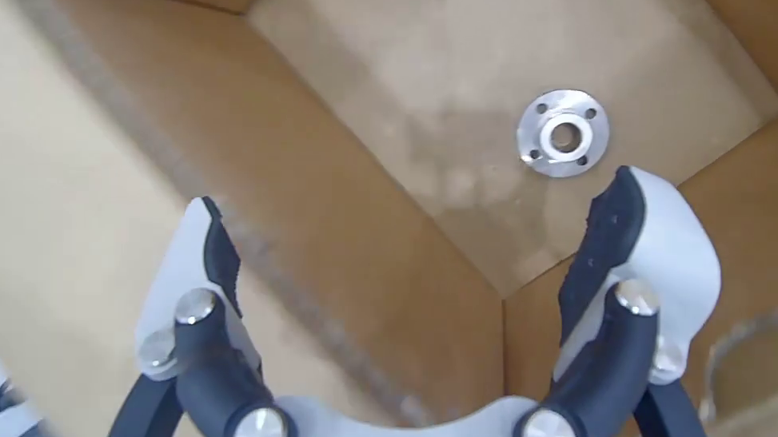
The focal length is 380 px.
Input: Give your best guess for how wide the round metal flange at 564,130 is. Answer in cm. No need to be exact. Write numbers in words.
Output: Six centimetres
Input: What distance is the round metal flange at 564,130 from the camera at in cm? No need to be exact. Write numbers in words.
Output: Twenty-five centimetres
